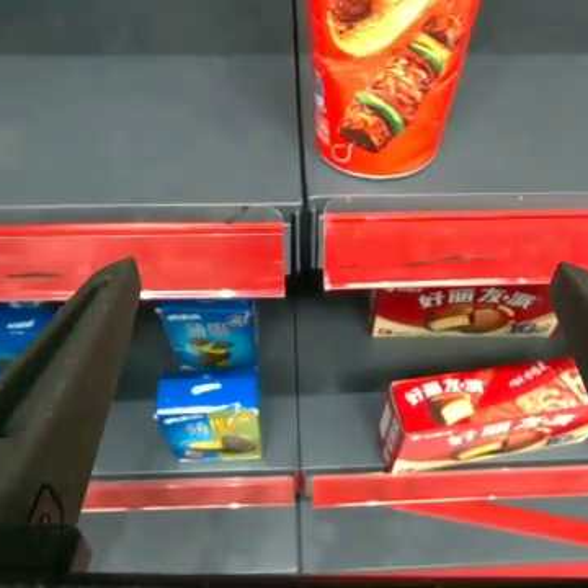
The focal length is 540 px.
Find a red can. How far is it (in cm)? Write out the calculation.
Position in the image: (387, 82)
Opposite edges: (317, 89), (454, 89)
Size in pixels = 454 - 317 = 137 px
True size: about 6.2 cm
Depth = focal length * true size / size in pixels = 540 * 6.2 / 137 = 24.4 cm
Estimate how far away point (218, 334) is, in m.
0.563
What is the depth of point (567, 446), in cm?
58.5
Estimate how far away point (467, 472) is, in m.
0.578
